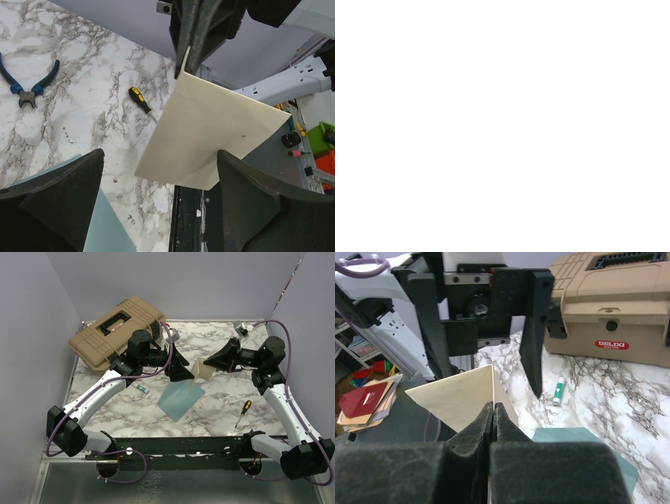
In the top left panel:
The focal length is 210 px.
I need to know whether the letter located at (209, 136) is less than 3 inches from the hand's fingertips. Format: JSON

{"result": true}

